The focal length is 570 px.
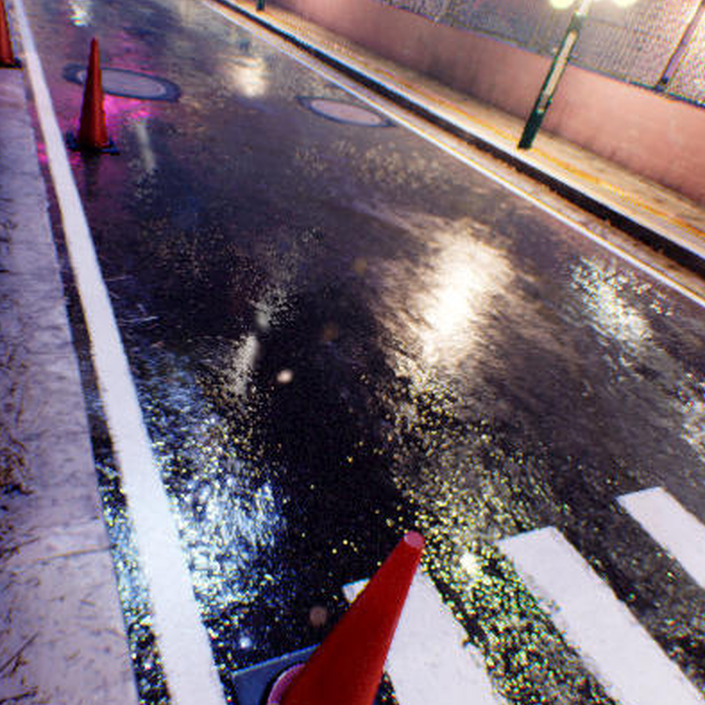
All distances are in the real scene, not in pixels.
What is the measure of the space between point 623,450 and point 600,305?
6.32ft

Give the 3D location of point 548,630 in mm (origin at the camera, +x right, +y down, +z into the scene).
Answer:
(683, 987, 2142)

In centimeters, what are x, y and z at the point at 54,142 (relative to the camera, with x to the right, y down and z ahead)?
(-257, -181, 464)

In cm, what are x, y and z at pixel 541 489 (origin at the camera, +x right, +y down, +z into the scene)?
(85, 63, 276)

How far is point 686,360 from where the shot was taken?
438 centimetres

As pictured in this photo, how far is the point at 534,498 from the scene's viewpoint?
8.84ft

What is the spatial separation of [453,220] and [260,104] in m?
3.63

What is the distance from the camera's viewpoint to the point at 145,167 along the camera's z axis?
15.5 ft

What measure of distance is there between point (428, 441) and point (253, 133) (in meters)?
4.85

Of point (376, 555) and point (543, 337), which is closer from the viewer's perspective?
point (376, 555)

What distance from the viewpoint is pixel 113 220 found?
3.77m

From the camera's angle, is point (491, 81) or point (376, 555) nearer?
point (376, 555)

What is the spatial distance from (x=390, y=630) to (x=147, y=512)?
110cm

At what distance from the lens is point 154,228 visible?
3.85 metres

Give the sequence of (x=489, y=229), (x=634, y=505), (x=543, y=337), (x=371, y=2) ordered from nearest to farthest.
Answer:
(x=634, y=505) → (x=543, y=337) → (x=489, y=229) → (x=371, y=2)

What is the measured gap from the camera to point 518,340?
393 cm

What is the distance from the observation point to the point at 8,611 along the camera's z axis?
62.7 inches

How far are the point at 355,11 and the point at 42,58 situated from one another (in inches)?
377

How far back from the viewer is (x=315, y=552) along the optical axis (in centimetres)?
211

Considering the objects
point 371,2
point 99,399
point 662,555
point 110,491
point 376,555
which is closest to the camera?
point 110,491

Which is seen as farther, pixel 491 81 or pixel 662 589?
pixel 491 81

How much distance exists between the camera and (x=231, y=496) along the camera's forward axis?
219 cm

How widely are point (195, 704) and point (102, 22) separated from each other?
11546 mm
